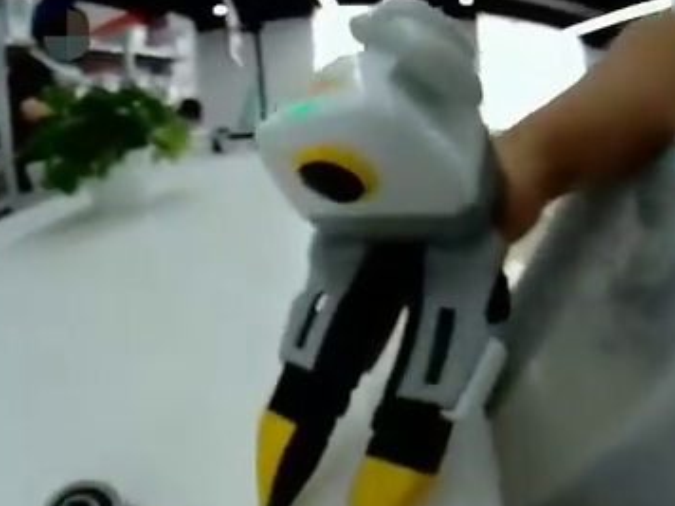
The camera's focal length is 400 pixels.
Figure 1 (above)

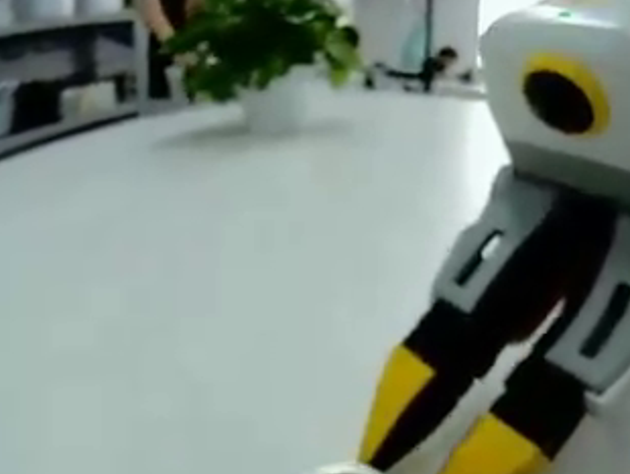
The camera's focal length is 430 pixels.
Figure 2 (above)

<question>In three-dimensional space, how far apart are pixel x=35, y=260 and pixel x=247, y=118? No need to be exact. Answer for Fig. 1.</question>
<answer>176 cm</answer>
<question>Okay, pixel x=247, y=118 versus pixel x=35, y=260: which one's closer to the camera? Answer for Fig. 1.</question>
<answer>pixel x=35, y=260</answer>
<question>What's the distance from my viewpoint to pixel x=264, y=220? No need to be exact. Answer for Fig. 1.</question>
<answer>61 cm</answer>
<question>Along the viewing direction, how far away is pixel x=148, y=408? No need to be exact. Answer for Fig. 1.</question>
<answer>21 cm</answer>
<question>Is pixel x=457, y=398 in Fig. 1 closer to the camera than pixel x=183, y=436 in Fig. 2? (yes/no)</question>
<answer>yes</answer>
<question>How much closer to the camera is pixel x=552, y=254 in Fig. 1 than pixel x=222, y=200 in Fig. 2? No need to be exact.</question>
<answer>18 cm</answer>
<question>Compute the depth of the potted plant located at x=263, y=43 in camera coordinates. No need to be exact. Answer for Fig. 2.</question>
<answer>70 cm</answer>
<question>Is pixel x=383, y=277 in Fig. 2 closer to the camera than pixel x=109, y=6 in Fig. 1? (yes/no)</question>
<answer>yes</answer>
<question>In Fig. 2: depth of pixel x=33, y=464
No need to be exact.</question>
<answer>14 cm</answer>
